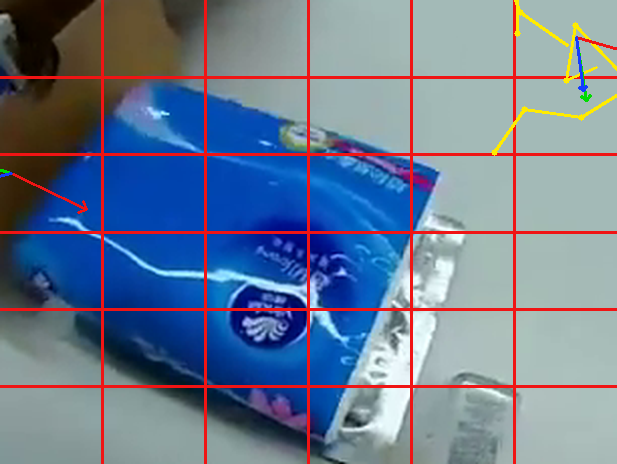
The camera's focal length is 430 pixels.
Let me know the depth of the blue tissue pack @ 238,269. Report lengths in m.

0.117

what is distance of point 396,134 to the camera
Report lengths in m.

0.223

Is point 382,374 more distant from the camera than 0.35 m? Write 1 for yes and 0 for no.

0

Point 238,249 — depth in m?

0.120

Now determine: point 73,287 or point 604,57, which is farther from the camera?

point 604,57

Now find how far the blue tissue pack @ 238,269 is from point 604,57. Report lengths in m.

0.338

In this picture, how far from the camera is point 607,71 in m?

0.260

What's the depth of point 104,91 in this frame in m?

0.176

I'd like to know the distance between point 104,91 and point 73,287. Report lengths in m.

0.100

